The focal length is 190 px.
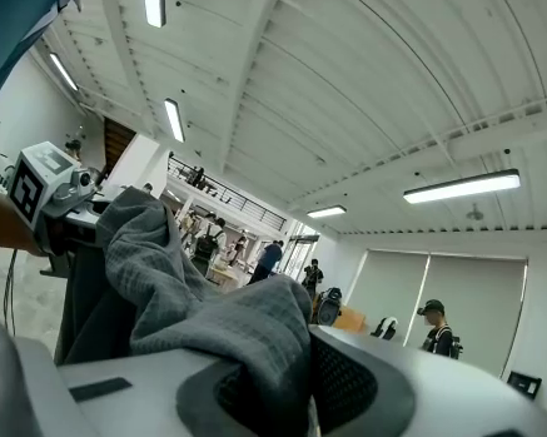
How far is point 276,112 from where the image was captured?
7.640ft

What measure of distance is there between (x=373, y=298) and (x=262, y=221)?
3.250 meters

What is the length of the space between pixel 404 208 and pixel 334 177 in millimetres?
1323

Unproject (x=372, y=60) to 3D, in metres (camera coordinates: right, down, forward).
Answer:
(0.758, -1.343, 1.197)

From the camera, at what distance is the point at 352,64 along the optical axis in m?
1.321

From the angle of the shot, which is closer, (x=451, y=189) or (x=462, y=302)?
(x=451, y=189)

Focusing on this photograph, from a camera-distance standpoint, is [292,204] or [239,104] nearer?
[239,104]

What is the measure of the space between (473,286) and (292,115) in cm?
370.6

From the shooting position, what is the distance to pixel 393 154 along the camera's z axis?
1.993 m

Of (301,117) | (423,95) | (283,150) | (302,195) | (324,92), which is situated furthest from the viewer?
(302,195)

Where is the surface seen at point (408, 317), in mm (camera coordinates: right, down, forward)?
(2357, 1763, 2567)

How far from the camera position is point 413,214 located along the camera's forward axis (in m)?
2.719

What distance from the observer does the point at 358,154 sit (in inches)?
91.31

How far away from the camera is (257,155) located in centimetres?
364.4

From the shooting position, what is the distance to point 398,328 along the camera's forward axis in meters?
2.618

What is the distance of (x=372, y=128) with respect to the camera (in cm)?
182.4

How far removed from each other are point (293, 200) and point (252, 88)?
2.854 meters

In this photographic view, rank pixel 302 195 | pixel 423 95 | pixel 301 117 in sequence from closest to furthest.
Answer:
pixel 423 95, pixel 301 117, pixel 302 195

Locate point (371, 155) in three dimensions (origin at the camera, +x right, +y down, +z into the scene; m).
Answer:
(1.245, -0.842, 2.213)

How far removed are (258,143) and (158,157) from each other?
3.259 meters

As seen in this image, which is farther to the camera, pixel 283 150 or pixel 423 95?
pixel 283 150

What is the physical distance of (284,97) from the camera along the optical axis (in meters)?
2.035

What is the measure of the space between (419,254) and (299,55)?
375.0 cm
